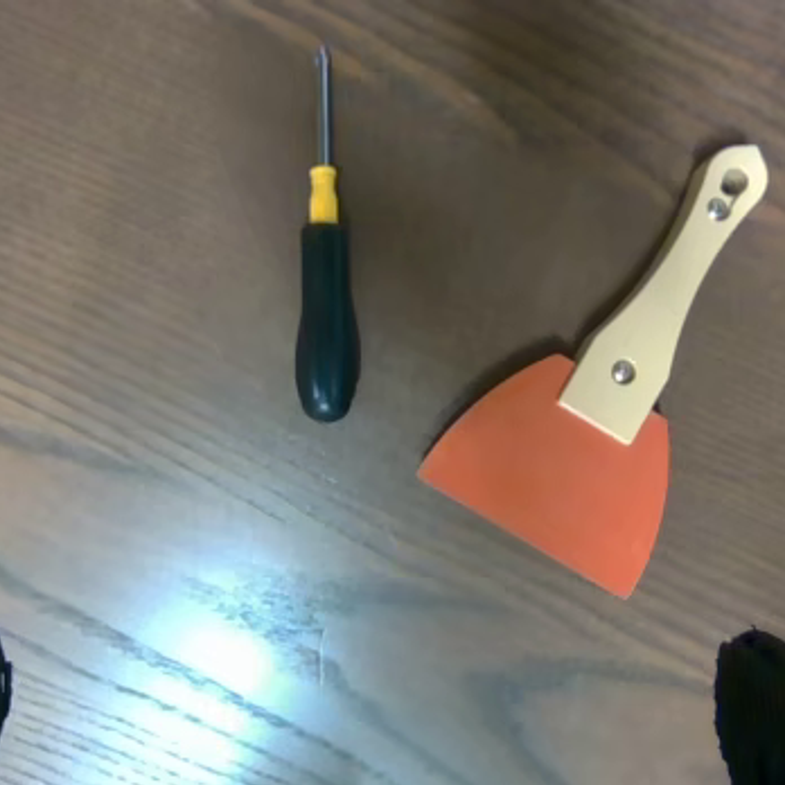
If the robot turned its wrist camera as little as possible so that the beige handle ended up dead centre, would it turn right or left?
Answer: right
Shifting the gripper to the camera's left: is that moving closer to the orange scraper?
Answer: no
